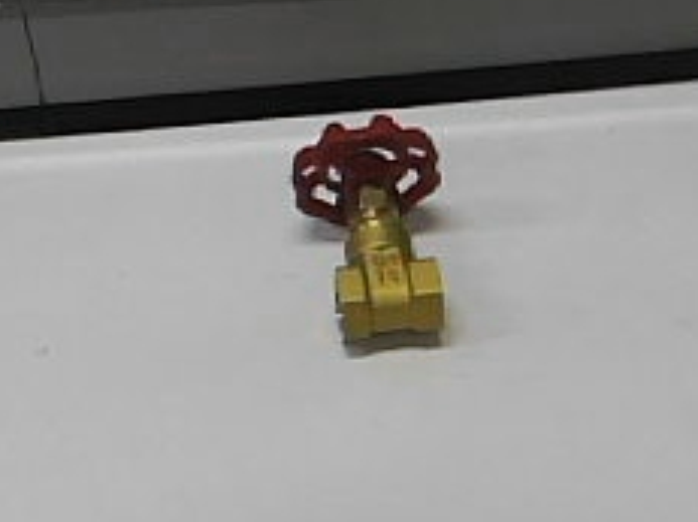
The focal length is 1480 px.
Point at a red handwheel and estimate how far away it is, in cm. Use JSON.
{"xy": [391, 158], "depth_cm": 50.4}
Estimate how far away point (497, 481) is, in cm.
45.0
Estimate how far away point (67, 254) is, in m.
0.521
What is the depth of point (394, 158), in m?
0.504
